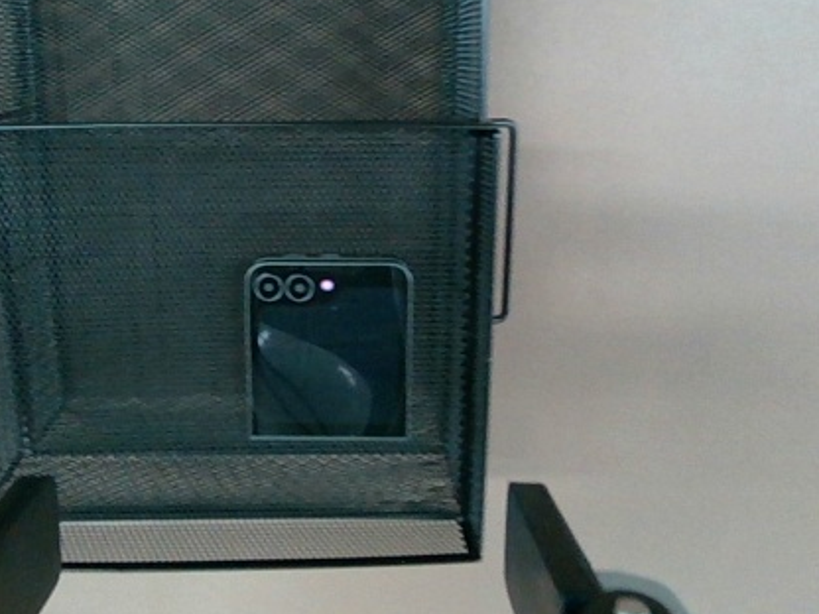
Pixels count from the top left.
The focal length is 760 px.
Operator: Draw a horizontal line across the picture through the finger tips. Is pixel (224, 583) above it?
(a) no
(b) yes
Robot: (a)
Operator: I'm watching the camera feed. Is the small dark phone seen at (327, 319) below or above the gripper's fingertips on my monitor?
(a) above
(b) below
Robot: (a)
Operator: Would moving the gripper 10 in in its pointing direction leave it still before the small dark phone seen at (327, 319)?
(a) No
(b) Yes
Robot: (a)
